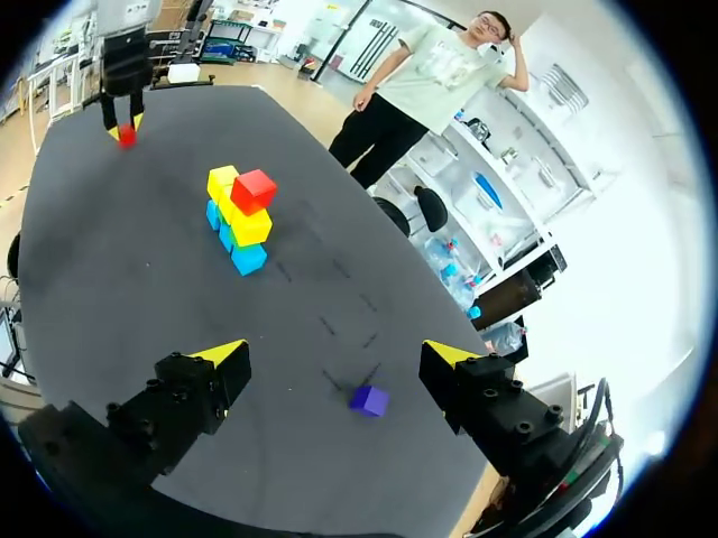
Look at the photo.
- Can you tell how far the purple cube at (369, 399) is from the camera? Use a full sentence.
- The purple cube at (369, 399) appears at a camera distance of 23.6cm.
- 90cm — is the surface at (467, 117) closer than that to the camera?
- no
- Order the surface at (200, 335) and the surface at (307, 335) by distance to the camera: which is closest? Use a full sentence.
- Of the surface at (200, 335) and the surface at (307, 335), the shallower in depth is the surface at (200, 335).
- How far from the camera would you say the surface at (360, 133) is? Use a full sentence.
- Judging by eye, the surface at (360, 133) is 108.1cm from the camera.
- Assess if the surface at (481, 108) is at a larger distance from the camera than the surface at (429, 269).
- yes
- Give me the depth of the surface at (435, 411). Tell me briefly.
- Measured from the camera, the surface at (435, 411) is 30.3cm away.
